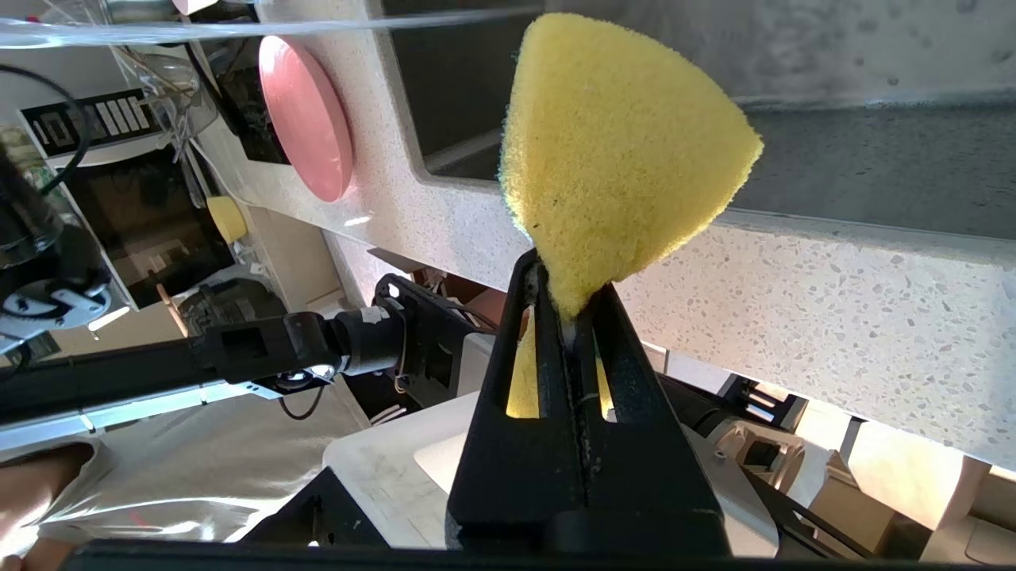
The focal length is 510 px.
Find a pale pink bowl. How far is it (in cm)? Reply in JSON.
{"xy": [302, 100], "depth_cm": 61.7}
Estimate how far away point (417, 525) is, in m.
0.325
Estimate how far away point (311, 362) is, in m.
0.607
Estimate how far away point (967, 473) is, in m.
0.878
